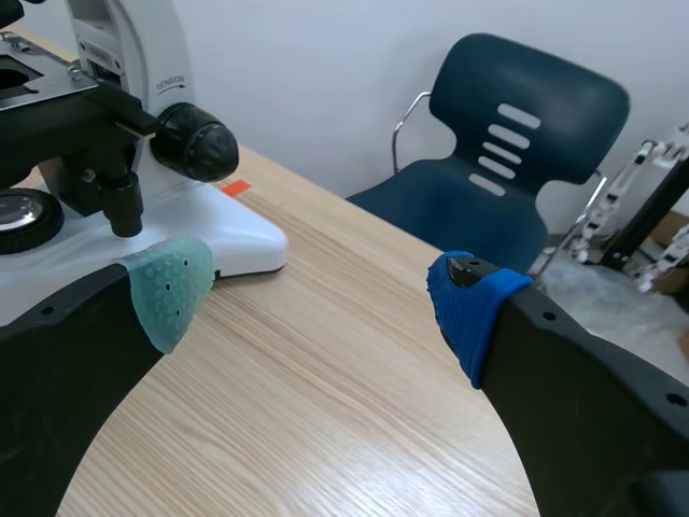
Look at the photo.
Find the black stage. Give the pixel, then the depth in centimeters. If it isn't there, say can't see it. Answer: 54,113, 23.3 centimeters
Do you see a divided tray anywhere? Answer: no
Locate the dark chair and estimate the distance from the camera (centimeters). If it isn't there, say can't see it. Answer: 517,140, 105.5 centimeters
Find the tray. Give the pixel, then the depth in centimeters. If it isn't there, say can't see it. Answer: can't see it
